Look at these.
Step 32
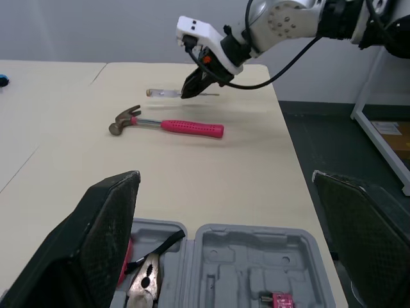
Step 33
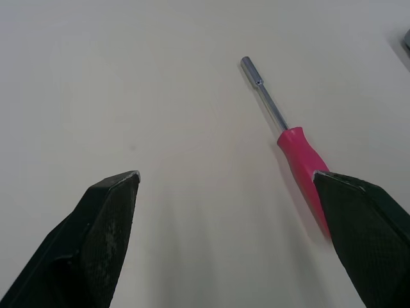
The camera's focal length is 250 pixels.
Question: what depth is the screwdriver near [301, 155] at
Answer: That's 17.9cm.

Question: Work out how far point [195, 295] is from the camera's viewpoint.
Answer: It's about 14.3cm away.

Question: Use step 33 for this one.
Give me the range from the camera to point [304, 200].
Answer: About 18.2cm.

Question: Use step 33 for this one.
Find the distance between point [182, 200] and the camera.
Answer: Estimated at 17.1cm.

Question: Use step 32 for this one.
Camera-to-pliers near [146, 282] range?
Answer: Somewhere near 22.0cm.

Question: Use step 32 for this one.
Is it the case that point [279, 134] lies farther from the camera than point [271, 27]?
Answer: yes

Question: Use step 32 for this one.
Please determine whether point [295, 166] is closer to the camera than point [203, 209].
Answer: no

